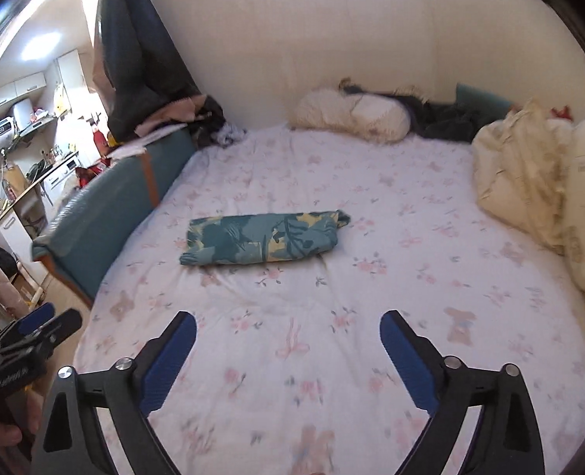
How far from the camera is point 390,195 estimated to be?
0.52 metres

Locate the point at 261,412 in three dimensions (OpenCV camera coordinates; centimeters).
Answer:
(-3.9, 21.7, 23.8)

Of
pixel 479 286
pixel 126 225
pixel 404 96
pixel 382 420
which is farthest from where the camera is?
pixel 404 96

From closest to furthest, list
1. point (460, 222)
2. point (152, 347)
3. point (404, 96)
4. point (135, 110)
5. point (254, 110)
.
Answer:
point (152, 347) → point (460, 222) → point (135, 110) → point (404, 96) → point (254, 110)

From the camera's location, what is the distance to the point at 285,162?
776 millimetres

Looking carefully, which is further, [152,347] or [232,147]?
[232,147]

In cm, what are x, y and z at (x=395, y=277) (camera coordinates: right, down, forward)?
(16.2, 6.1, 34.8)

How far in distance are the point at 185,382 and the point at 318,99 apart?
1198 millimetres

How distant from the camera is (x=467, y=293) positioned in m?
0.29

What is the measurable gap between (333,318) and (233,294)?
0.557 ft

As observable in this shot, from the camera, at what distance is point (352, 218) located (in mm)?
479

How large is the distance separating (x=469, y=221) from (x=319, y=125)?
2.594 feet

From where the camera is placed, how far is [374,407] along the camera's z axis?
0.709 ft

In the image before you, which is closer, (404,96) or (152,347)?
(152,347)

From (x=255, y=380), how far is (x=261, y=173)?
0.62 metres

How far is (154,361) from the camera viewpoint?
6.7 centimetres

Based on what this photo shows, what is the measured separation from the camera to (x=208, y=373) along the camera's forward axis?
0.29 metres

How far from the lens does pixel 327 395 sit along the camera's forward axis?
0.796 ft

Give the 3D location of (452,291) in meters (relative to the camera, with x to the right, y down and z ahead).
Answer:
(0.247, 0.081, 0.302)

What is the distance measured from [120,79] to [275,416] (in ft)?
3.63

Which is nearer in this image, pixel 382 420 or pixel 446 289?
pixel 382 420

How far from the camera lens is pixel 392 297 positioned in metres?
0.32

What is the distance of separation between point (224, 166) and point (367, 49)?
1.06m
